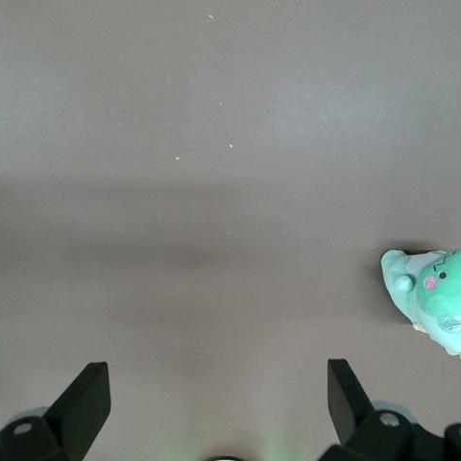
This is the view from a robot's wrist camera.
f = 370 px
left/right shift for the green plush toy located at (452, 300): right 0.25 m
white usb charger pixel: not in this picture
